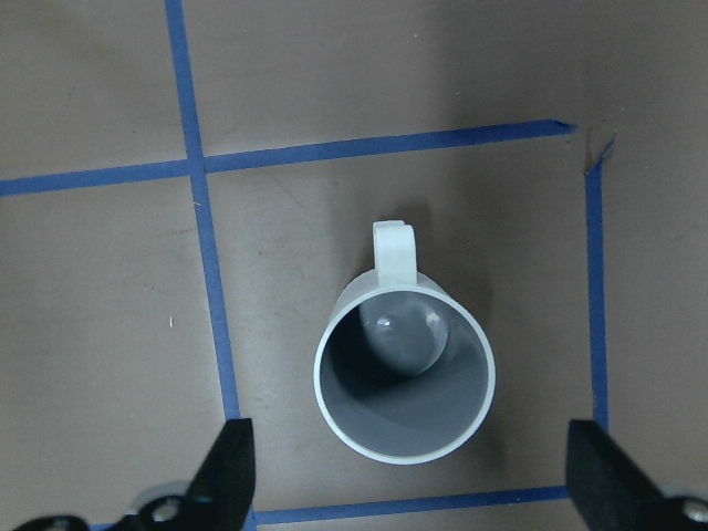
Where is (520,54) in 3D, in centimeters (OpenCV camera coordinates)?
(9.1, -12.2, 30.0)

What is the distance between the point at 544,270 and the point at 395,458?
6.05 inches

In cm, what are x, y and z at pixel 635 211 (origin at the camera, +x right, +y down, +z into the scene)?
(16.6, -3.2, 31.5)

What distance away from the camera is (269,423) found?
0.341 metres

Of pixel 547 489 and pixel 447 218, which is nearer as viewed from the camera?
pixel 447 218

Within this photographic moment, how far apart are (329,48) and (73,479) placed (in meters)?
0.327

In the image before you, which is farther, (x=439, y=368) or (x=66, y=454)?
(x=66, y=454)

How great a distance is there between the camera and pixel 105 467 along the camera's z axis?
34.6 centimetres

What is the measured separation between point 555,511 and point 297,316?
21.9 centimetres

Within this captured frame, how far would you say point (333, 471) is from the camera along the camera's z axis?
346mm

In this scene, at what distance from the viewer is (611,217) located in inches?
12.42

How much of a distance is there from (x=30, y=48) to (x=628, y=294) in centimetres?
39.0

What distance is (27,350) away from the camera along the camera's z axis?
0.333 m

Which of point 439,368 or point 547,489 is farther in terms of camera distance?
point 547,489

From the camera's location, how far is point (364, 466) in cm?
34.6

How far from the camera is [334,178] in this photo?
12.31 inches

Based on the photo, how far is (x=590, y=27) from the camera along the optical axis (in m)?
0.297

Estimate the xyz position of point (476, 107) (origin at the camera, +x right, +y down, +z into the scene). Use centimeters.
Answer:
(6.7, -9.3, 30.5)

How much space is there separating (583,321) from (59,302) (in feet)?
1.090

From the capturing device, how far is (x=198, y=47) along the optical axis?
0.300m

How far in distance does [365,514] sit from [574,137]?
27.8 centimetres
